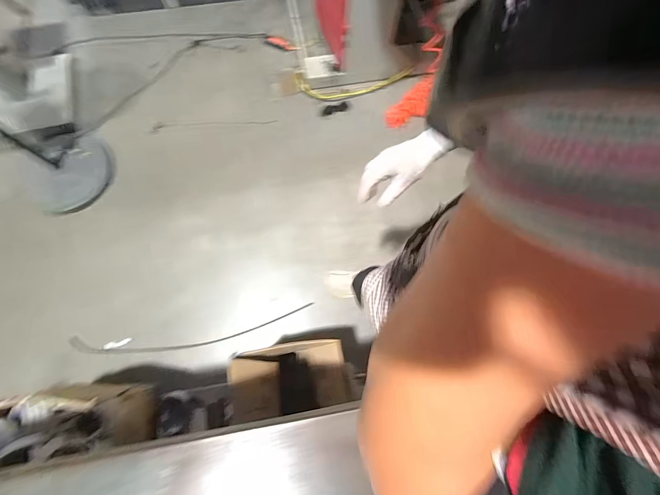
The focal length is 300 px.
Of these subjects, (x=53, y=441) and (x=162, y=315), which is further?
(x=162, y=315)

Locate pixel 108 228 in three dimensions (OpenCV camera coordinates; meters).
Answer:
(-0.990, -0.086, 1.325)

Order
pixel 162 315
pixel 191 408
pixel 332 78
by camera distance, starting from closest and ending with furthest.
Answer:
pixel 191 408 < pixel 162 315 < pixel 332 78

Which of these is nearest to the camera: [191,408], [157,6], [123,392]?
[123,392]

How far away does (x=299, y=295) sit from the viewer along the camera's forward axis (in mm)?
1222

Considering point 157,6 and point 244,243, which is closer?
point 244,243

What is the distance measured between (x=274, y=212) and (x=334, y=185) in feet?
1.01

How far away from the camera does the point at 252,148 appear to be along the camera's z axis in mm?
1381

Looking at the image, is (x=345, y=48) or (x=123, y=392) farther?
(x=345, y=48)

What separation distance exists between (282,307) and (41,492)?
0.86 m

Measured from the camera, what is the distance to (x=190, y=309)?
1185 mm

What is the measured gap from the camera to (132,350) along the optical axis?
1135 mm

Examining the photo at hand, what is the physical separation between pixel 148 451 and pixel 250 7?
201.2 cm

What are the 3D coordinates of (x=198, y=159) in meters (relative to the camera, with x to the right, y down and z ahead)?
(-0.641, -0.426, 1.441)

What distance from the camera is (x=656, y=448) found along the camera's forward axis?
102 millimetres

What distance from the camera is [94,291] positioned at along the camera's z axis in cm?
120.5

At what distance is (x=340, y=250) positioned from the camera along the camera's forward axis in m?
1.29

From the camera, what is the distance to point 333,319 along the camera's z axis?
3.906 feet

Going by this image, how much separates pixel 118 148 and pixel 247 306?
3.233 ft

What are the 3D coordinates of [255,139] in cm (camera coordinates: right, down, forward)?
(-34.9, -50.6, 139.5)

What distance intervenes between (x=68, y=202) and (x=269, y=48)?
120.2cm

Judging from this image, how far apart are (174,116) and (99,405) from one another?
4.085 feet

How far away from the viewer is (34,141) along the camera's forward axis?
123.3 centimetres
